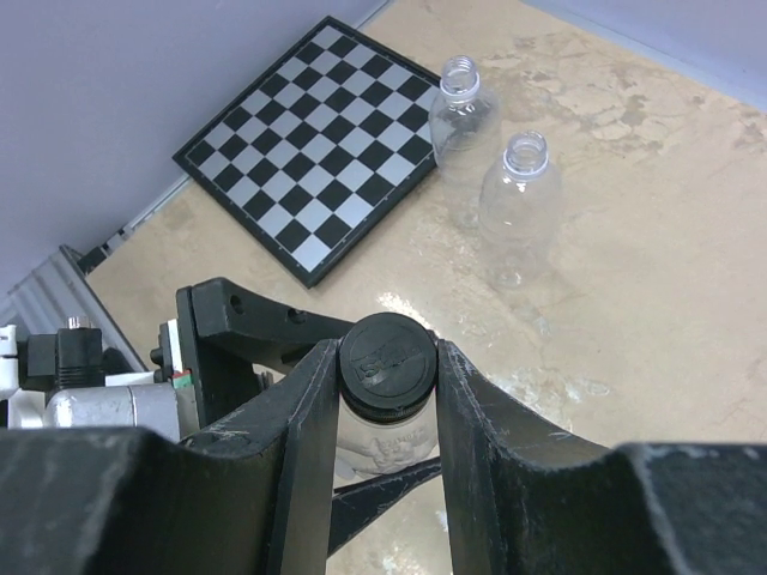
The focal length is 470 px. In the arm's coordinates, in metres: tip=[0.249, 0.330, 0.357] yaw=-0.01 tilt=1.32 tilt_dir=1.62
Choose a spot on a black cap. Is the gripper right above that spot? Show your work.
Black cap: at (387, 358)
Going straight down, the gripper lands at: (388, 351)
Error right in the picture ~ 0.003 m
Error up in the picture ~ -0.008 m
Picture right, in the arm's axes = (cos(yaw), sin(yaw)) = (cos(-0.01), sin(-0.01)) = (1.000, -0.010)
Picture up, in the arm's axes = (-sin(yaw), cos(yaw)) = (0.010, 1.000)
Move = error right * picture right + error up * picture up = 0.003 * (1.000, -0.010) + (-0.008) * (0.010, 1.000) = (0.003, -0.008) m
New position = tip + move = (0.249, 0.330) + (0.003, -0.008) = (0.252, 0.322) m
Length of the move = sqrt(0.003**2 + (-0.008)**2) = 0.009 m
Lined up (within 0.02 m)? 0.009 < 0.02, so yes
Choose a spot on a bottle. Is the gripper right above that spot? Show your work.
Bottle: at (464, 114)
Going straight down, the gripper lands at: (388, 351)
Error right in the picture ~ 0.027 m
Error up in the picture ~ 0.253 m
Picture right, in the arm's axes = (cos(yaw), sin(yaw)) = (cos(-0.01), sin(-0.01)) = (1.000, -0.010)
Picture up, in the arm's axes = (-sin(yaw), cos(yaw)) = (0.010, 1.000)
Move = error right * picture right + error up * picture up = 0.027 * (1.000, -0.010) + 0.253 * (0.010, 1.000) = (0.030, 0.253) m
New position = tip + move = (0.249, 0.330) + (0.030, 0.253) = (0.279, 0.583) m
Length of the move = sqrt(0.030**2 + 0.253**2) = 0.255 m
Lined up (within 0.02 m)? 0.255 >= 0.02, so no
